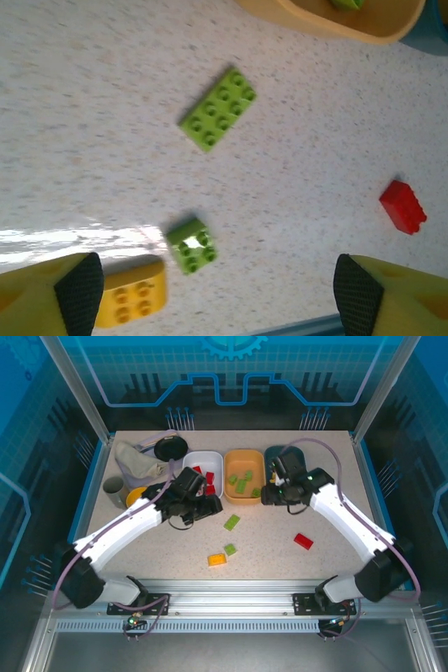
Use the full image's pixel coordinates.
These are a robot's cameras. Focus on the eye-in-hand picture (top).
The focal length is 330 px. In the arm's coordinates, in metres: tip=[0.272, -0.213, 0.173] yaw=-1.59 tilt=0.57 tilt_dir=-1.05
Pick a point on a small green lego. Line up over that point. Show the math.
Small green lego: pixel (190, 245)
Where the gripper would land: (110, 161)
Offset right in the picture ≈ 0.052 m
Offset up in the picture ≈ -0.068 m
Picture right, in the arm's axes = (cos(yaw), sin(yaw)) = (cos(-1.59), sin(-1.59)) = (-0.019, -1.000)
Picture up, in the arm's axes = (-sin(yaw), cos(yaw)) = (1.000, -0.019)
Move = offset right · picture right + offset up · picture up = 0.052 · (-0.019, -1.000) + (-0.068) · (1.000, -0.019) = (-0.069, -0.051) m
Target = tip + move = (0.272, -0.213) + (-0.069, -0.051) = (0.203, -0.264) m
Distance to move = √((-0.069)² + (-0.051)²) = 0.086 m
Lined up before the move (within 0.02 m)? 0.086 ≥ 0.02, so no
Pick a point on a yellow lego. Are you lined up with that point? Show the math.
Yellow lego: pixel (131, 294)
Where the gripper would land: (110, 161)
Offset right in the picture ≈ 0.006 m
Offset up in the picture ≈ -0.097 m
Picture right, in the arm's axes = (cos(yaw), sin(yaw)) = (cos(-1.59), sin(-1.59)) = (-0.019, -1.000)
Picture up, in the arm's axes = (-sin(yaw), cos(yaw)) = (1.000, -0.019)
Move = offset right · picture right + offset up · picture up = 0.006 · (-0.019, -1.000) + (-0.097) · (1.000, -0.019) = (-0.097, -0.004) m
Target = tip + move = (0.272, -0.213) + (-0.097, -0.004) = (0.175, -0.217) m
Distance to move = √((-0.097)² + (-0.004)²) = 0.097 m
Lined up (within 0.02 m)? 0.097 ≥ 0.02, so no
